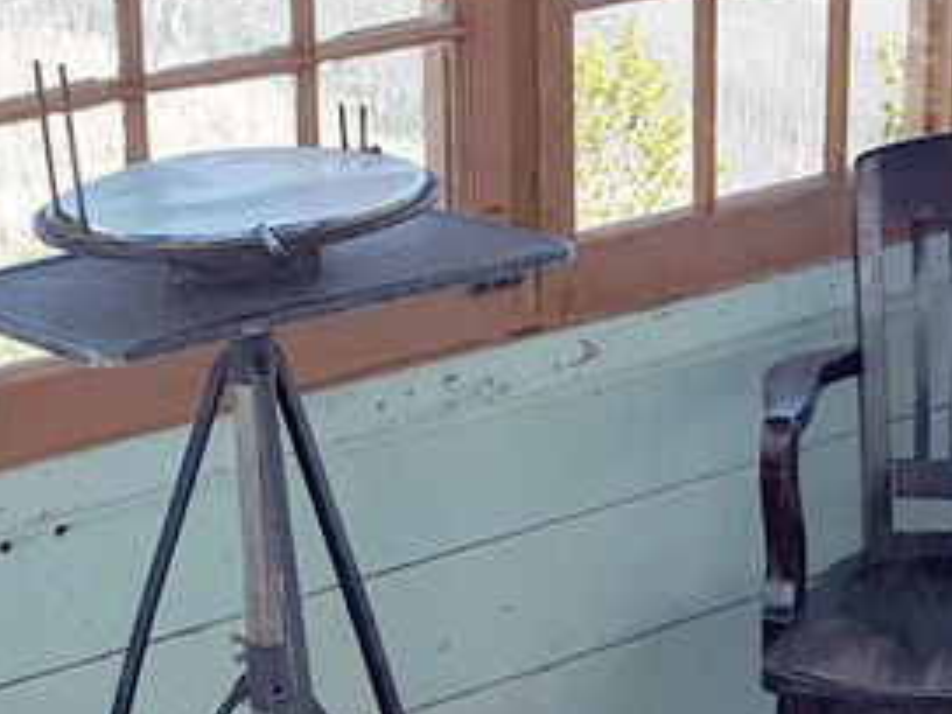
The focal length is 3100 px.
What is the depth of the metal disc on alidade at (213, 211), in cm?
299.0
